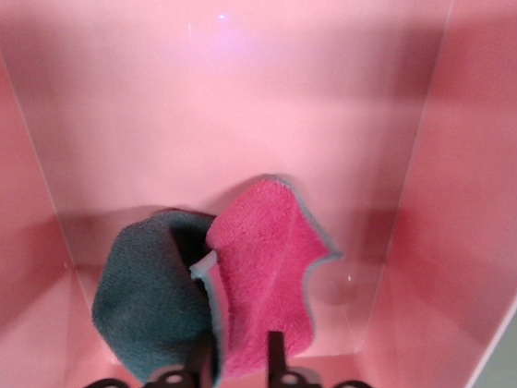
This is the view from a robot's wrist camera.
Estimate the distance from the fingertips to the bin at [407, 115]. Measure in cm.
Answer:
15.5
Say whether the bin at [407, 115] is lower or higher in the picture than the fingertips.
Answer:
higher
